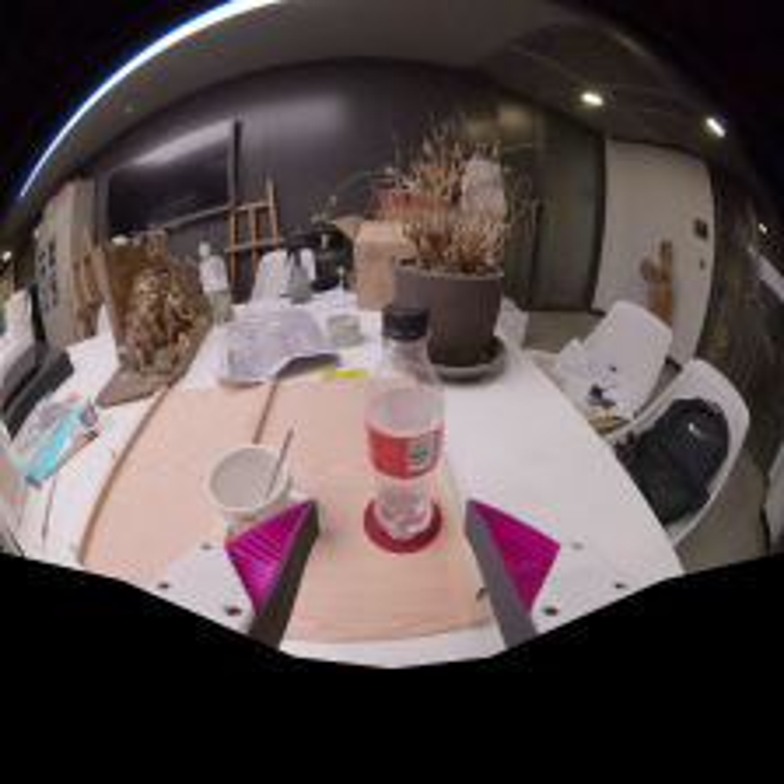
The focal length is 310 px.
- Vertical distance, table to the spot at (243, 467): 7.3 centimetres
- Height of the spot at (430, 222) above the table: 28.6 centimetres
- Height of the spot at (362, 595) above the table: 0.0 centimetres
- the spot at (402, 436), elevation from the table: 16.8 centimetres
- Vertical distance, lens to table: 31.5 centimetres
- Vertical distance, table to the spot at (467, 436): 0.0 centimetres
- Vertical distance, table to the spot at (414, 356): 22.1 centimetres
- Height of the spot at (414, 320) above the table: 24.6 centimetres
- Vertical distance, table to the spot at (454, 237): 25.9 centimetres
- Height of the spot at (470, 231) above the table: 27.3 centimetres
